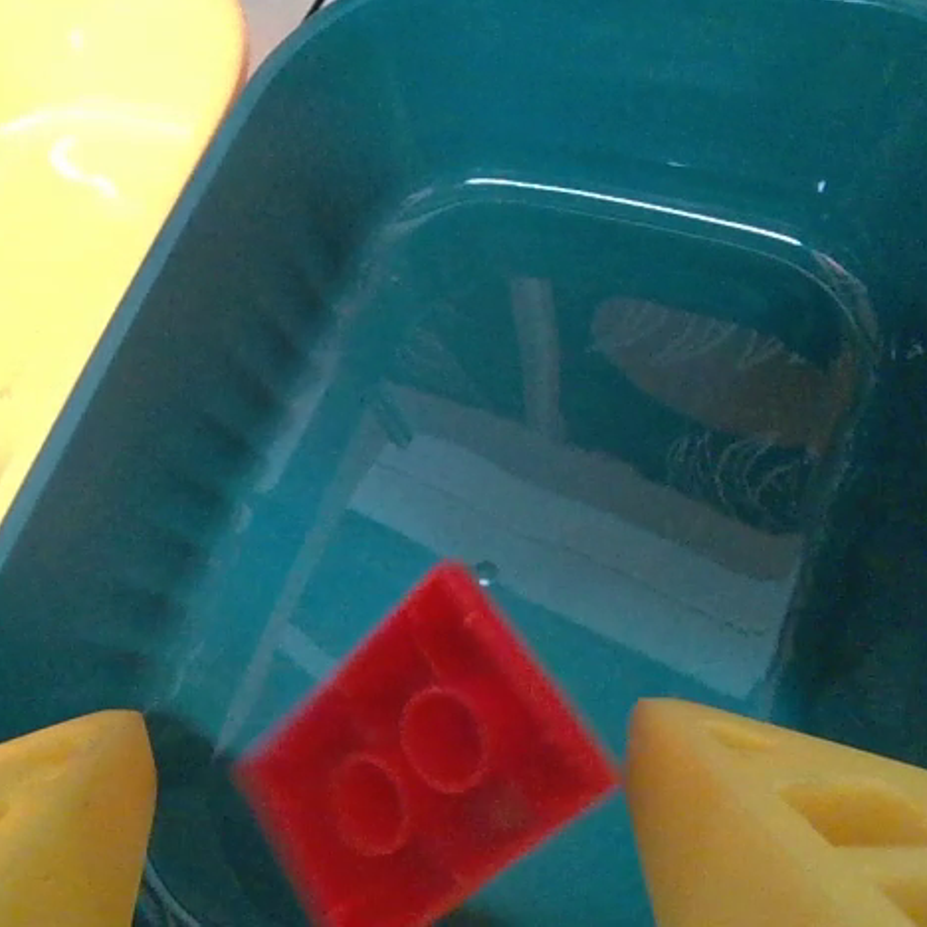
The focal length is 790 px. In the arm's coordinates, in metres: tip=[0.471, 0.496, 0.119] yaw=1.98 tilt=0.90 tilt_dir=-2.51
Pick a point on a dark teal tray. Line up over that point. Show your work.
Dark teal tray: at (686, 214)
Where the gripper would land: (495, 769)
Offset right in the image ≈ 0.060 m
Offset up in the image ≈ 0.132 m
Image right, in the arm's axes = (cos(yaw), sin(yaw)) = (cos(1.98), sin(1.98)) = (-0.398, 0.917)
Image up, in the arm's axes = (-sin(yaw), cos(yaw)) = (-0.917, -0.398)
Move = offset right × image right + offset up × image up = 0.060 × (-0.398, 0.917) + 0.132 × (-0.917, -0.398) = (-0.145, 0.002) m
New position = tip + move = (0.471, 0.496) + (-0.145, 0.002) = (0.326, 0.498) m
Length of the move = √((-0.145)² + 0.002²) = 0.145 m
Already lined up (within 0.02 m)? 0.145 ≥ 0.02, so no
